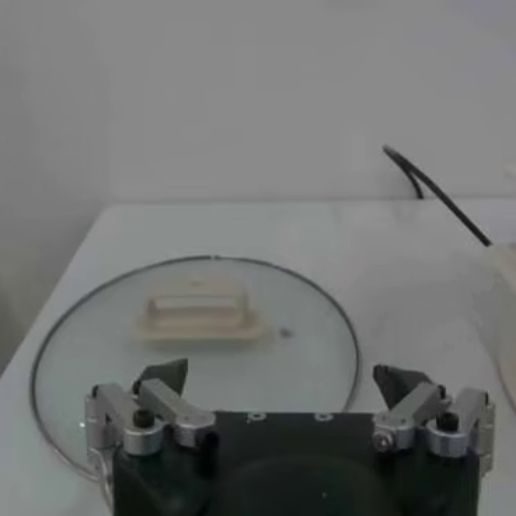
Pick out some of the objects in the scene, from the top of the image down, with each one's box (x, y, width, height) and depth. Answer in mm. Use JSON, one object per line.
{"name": "black power cord", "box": [383, 146, 109, 101], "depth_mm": 629}
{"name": "glass pot lid", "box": [29, 257, 331, 221], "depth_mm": 377}

